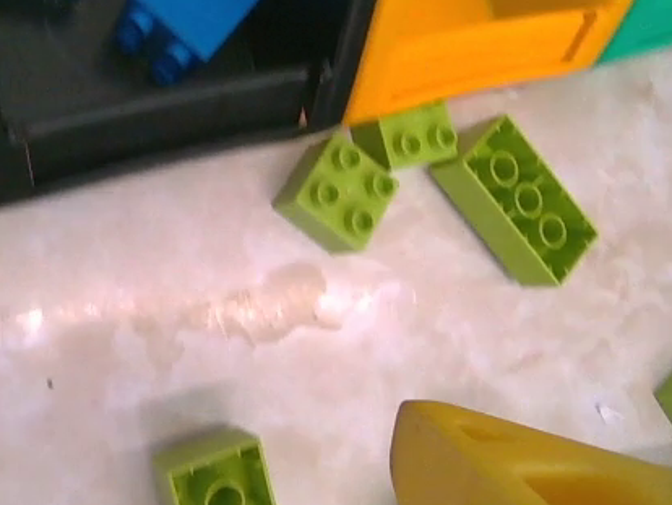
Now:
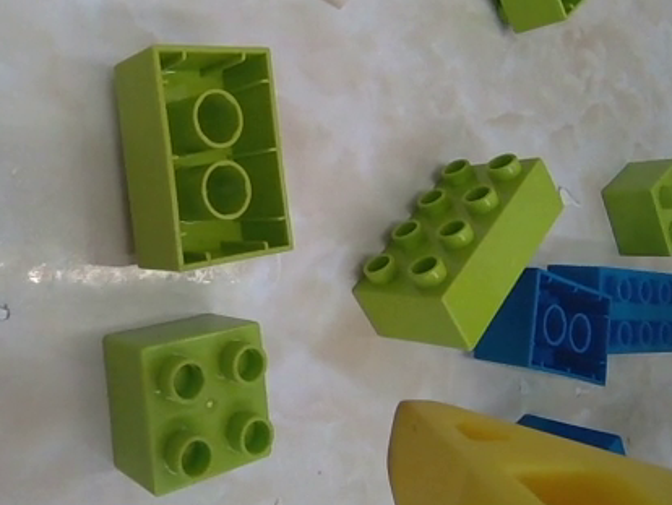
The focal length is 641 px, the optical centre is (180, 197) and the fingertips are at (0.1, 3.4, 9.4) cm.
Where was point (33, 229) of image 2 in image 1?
out of view
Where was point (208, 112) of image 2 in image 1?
[217, 502]
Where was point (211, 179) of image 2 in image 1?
out of view
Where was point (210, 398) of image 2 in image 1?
out of view
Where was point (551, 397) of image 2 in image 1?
out of view
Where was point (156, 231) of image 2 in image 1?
out of view
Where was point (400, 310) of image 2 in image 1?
out of view
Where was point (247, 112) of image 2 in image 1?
[248, 491]
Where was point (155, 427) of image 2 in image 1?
out of view
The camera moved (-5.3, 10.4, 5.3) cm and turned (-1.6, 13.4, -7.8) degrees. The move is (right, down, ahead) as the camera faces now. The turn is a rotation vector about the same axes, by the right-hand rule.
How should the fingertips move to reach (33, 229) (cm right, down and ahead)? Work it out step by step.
Same point in image 1: out of view, so can't triangulate
Depth ≈ 14.1 cm
Right of the camera = (x - centre x) · depth / focal length = (33 - 180) · 14.1 / 641 = -3.2 cm
Down from the camera = (y - centre y) · depth / focal length = (229 - 197) · 14.1 / 641 = 0.7 cm
From the fingertips = (right, down, depth) - fingertips = (-3.2, 0.7, 14.1) - (0.1, 3.4, 9.4) = (-3.3, -2.7, 4.7) cm
Would closing now pinch that exact spot? no
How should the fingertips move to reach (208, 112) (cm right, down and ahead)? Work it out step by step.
Same point in image 1: (217, 502)
Lens distortion: small
Corrected for the turn = (217, 502) rotated by (1.6, -13.4, 7.8) degrees = (25, 479)
Parallax in y = 479 - 112 = 367 px
Pixels from centre = 479 - 197 = 282 px
Depth = (focal length · move down - pixels from centre · move ahead) / parallax = (641 · 10.4 - 282 · 5.3) / 367 = (6666.4 - 1494.6) / 367 = 5171.8 / 367 = 14.1 cm
Right of the camera = (x - centre x) · depth / focal length = (208 - 180) · 14.1 / 641 = 0.6 cm
Down from the camera = (y - centre y) · depth / focal length = (112 - 197) · 14.1 / 641 = -1.9 cm
From the fingertips = (right, down, depth) - fingertips = (0.6, -1.9, 14.1) - (0.1, 3.4, 9.4) = (0.5, -5.3, 4.7) cm
Would closing now pinch that exact spot? no
